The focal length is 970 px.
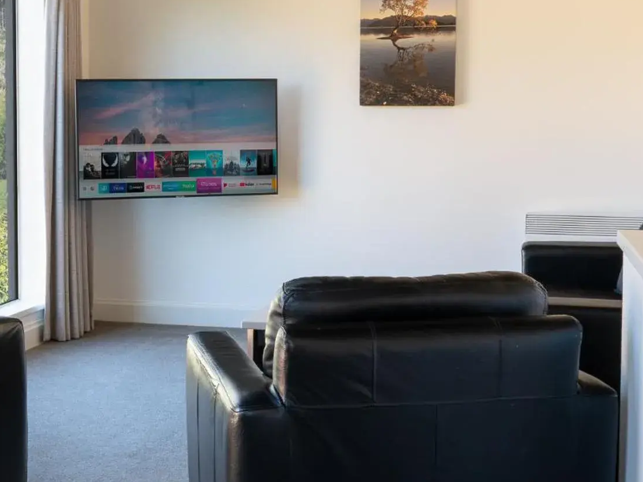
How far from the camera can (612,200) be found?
18.7 ft

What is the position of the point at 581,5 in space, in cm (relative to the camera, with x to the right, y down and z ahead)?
(147, -134, 564)

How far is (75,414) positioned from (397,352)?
2417 millimetres

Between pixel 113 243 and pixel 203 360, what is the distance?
12.3 feet

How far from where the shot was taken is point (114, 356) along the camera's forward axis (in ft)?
17.5

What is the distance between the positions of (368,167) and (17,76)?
2178mm

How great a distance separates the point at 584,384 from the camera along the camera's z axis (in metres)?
2.45

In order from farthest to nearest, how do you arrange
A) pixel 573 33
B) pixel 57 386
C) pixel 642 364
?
pixel 573 33
pixel 57 386
pixel 642 364

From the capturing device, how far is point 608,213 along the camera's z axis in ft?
18.6

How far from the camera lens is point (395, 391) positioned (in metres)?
2.28

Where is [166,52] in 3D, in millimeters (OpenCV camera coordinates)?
(-980, -1195, 6054)

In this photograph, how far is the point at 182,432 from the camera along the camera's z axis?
4064mm

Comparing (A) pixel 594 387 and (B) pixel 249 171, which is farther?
(B) pixel 249 171

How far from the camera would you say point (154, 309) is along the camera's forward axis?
20.5 ft

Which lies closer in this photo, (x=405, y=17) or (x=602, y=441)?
(x=602, y=441)

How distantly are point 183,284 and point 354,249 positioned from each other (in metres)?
1.13

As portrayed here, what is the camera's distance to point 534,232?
18.7ft

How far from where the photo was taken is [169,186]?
18.8 feet

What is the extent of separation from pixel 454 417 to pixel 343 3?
398cm

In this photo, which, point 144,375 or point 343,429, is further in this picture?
point 144,375

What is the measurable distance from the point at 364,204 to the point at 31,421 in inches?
101

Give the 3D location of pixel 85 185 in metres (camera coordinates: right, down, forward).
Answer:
(-1.38, -0.33, 5.61)

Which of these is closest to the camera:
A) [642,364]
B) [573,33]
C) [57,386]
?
[642,364]
